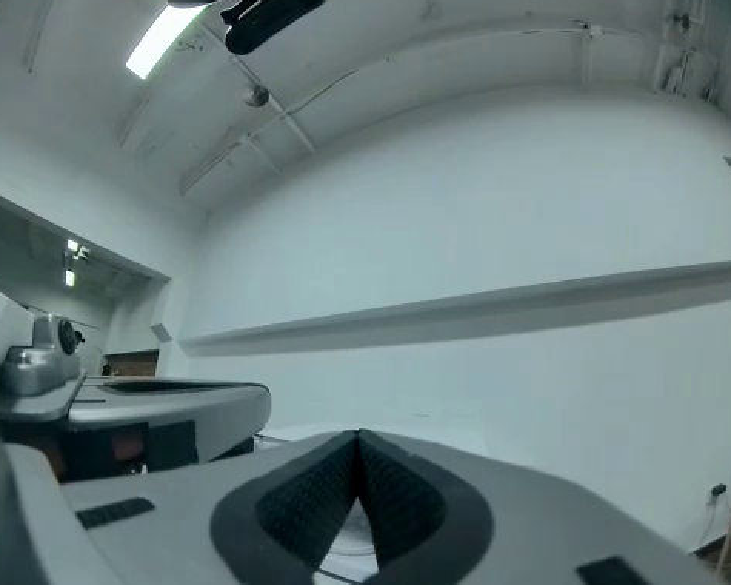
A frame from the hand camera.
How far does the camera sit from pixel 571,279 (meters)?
About 0.70 m.

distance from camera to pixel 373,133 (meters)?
Depth: 1.54 m.

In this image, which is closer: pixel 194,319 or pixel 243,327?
That would be pixel 243,327.

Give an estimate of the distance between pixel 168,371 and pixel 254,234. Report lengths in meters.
I get 1.44 m.

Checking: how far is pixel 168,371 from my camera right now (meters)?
Somewhere near 1.60 m.

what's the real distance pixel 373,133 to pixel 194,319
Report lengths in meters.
Around 2.03 m.

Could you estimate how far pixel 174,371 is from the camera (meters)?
1.64 m, roughly.

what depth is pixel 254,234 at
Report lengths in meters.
The camera is 1.67 m from pixel 254,234.

